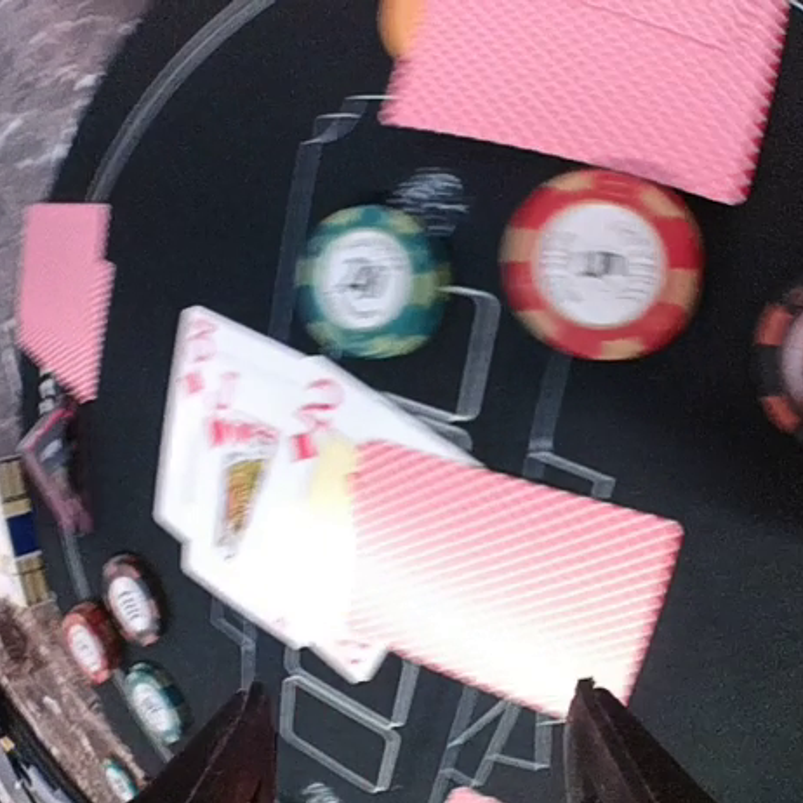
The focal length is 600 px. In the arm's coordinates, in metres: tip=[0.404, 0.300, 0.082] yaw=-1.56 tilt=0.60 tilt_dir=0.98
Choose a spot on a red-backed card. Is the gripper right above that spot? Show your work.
Red-backed card: at (513, 576)
Spot straight below the gripper: (538, 594)
Error right in the picture ≈ -0.007 m
Error up in the picture ≈ 0.004 m
Picture right, in the arm's axes = (cos(yaw), sin(yaw)) = (cos(-1.56), sin(-1.56)) = (0.011, -1.000)
Picture up, in the arm's axes = (-sin(yaw), cos(yaw)) = (1.000, 0.011)
Move = error right × picture right + error up × picture up = -0.007 × (0.011, -1.000) + 0.004 × (1.000, 0.011) = (0.004, 0.007) m
Target = tip + move = (0.404, 0.300) + (0.004, 0.007) = (0.408, 0.307) m
Length of the move = √(0.004² + 0.007²) = 0.008 m
Lined up (within 0.02 m)? 0.008 < 0.02, so yes
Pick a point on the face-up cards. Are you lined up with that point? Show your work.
Face-up cards: at (252, 471)
Spot straight below the gripper: (538, 594)
Error right in the picture ≈ -0.098 m
Error up in the picture ≈ 0.023 m
Picture right, in the arm's axes = (cos(yaw), sin(yaw)) = (cos(-1.56), sin(-1.56)) = (0.011, -1.000)
Picture up, in the arm's axes = (-sin(yaw), cos(yaw)) = (1.000, 0.011)
Move = error right × picture right + error up × picture up = -0.098 × (0.011, -1.000) + 0.023 × (1.000, 0.011) = (0.022, 0.098) m
Target = tip + move = (0.404, 0.300) + (0.022, 0.098) = (0.426, 0.398) m
Length of the move = √(0.022² + 0.098²) = 0.100 m
Lined up (within 0.02 m)? 0.100 ≥ 0.02, so no
